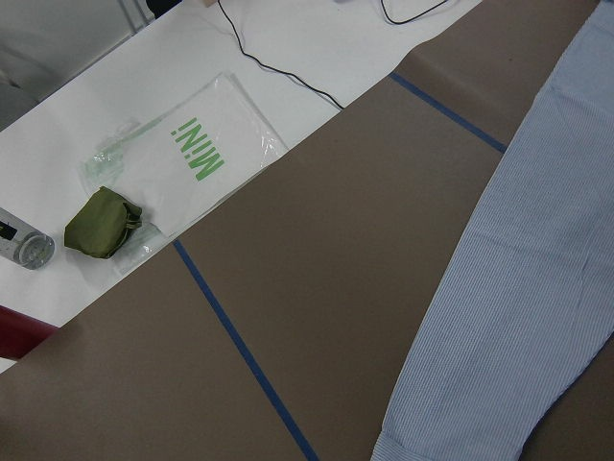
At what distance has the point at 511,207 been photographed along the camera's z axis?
0.52 metres

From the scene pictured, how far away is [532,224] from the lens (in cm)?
50.4

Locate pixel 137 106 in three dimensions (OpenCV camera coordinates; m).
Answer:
(-0.364, -0.272, 0.957)

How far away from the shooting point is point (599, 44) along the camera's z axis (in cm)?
59.2

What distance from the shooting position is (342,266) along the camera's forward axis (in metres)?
0.54

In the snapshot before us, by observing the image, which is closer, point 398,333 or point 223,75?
point 398,333

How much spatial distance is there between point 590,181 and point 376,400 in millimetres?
345

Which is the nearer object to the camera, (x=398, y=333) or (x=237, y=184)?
(x=398, y=333)

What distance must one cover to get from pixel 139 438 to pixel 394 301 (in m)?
0.33

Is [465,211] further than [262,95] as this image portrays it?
No

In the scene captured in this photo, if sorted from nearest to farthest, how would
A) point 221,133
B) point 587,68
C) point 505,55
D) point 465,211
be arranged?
point 465,211
point 587,68
point 505,55
point 221,133

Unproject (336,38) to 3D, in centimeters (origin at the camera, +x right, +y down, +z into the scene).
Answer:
(5.7, -38.8, 89.1)

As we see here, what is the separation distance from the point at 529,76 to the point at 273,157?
16.16 inches

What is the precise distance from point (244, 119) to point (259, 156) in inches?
3.98

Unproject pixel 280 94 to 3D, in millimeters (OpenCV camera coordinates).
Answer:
(-52, -266, 858)

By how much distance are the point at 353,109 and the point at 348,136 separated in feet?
0.17

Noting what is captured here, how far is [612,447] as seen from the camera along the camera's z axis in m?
0.39

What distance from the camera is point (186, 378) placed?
0.53 meters

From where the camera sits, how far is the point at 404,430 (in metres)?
0.44

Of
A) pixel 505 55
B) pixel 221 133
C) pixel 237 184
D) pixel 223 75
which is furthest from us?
pixel 223 75

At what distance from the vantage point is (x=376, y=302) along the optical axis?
0.51 meters

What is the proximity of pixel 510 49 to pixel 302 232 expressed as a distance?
39.3cm

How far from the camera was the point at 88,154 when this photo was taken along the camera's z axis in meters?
0.93
